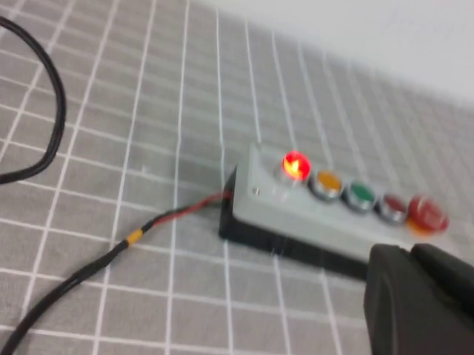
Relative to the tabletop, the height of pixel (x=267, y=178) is 2.6 in.
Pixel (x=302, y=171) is 3.2 in above the tabletop.
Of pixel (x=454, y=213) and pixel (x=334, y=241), pixel (x=334, y=241) is higher.
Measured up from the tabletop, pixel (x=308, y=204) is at 2.6 in.
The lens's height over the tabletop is 11.8 in.
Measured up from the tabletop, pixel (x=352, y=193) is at 3.1 in.
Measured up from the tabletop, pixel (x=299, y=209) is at 2.6 in.
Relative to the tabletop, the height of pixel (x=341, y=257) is 1.1 in.
